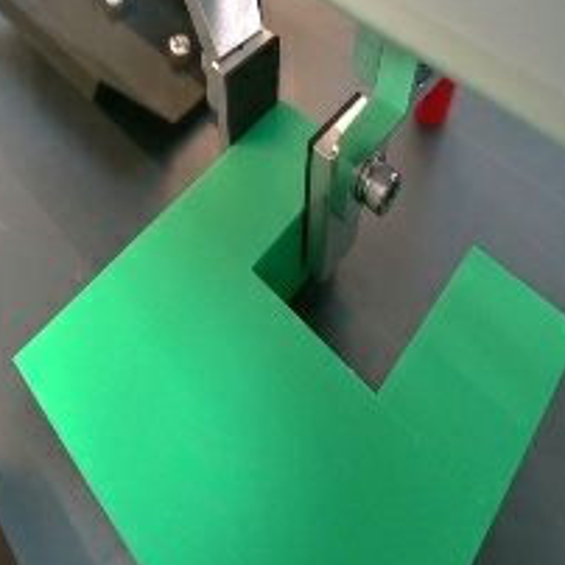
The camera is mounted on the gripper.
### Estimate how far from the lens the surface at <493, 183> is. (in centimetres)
It's 18.0cm away.

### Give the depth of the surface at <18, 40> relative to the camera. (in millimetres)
Approximately 225mm.

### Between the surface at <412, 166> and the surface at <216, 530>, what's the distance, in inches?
They're about 5.4in apart.

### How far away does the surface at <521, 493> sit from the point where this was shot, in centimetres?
Approximately 12.7cm.

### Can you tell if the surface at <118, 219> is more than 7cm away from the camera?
Yes.

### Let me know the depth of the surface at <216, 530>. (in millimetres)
94mm, roughly.

